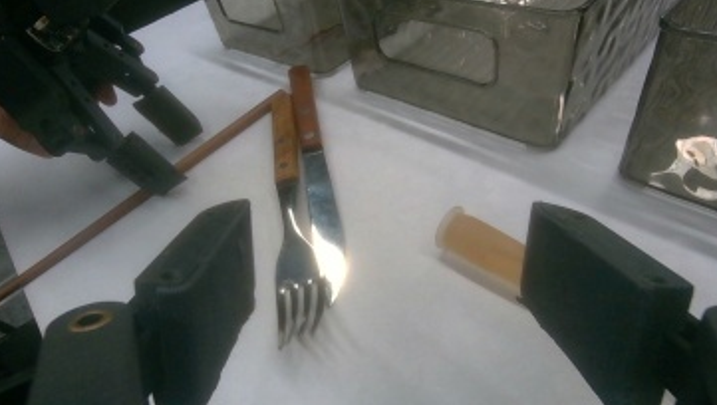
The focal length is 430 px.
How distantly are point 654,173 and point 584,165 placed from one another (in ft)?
0.107

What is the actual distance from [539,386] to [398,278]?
0.227 feet

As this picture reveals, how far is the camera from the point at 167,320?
0.065m

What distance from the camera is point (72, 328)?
0.062 meters

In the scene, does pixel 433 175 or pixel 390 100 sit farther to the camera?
pixel 390 100

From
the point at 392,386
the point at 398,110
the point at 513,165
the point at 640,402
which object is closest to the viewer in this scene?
the point at 640,402

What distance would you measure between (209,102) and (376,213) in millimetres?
193

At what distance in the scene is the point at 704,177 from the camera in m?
0.181

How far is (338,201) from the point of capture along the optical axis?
0.776ft

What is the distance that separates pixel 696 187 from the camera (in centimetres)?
18.6

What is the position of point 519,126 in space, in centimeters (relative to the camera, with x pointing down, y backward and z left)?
(-4.1, -23.2, -8.6)

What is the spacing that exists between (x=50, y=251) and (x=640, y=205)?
0.316 meters

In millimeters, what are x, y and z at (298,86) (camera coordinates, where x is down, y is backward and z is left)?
(-83, -307, 43)

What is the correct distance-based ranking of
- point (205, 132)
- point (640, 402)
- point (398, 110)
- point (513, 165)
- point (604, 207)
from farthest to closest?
point (205, 132) → point (398, 110) → point (513, 165) → point (604, 207) → point (640, 402)

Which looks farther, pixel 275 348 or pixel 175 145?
pixel 175 145

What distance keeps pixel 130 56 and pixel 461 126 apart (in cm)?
21.2

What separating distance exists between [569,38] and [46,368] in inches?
8.25

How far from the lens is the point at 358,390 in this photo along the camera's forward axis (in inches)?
6.45

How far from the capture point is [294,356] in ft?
0.583

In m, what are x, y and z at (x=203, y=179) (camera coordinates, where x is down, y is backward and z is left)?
(-0.015, -0.273, 0.099)

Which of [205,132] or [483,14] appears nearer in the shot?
[483,14]

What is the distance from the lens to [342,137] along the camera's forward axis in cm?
27.6

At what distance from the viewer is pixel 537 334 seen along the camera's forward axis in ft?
0.547
